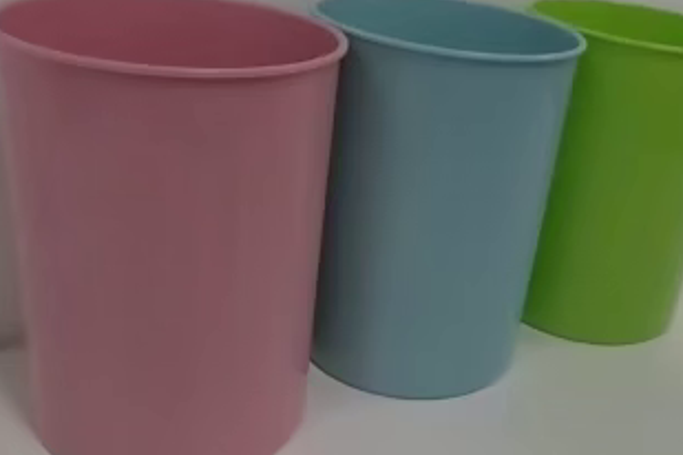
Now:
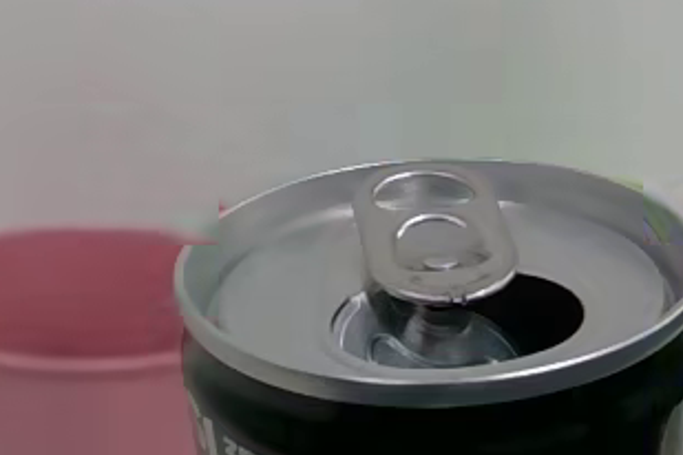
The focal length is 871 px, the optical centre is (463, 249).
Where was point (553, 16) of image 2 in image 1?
out of view
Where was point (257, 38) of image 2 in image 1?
out of view
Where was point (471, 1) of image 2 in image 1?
out of view
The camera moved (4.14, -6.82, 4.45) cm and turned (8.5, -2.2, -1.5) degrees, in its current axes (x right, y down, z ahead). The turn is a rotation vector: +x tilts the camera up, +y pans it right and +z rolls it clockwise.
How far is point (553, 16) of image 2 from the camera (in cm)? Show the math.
In image 1: out of view, so can't triangulate
Depth by eye ≈ 59.2 cm
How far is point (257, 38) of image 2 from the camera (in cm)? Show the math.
In image 1: out of view, so can't triangulate
Depth by eye ≈ 48.6 cm
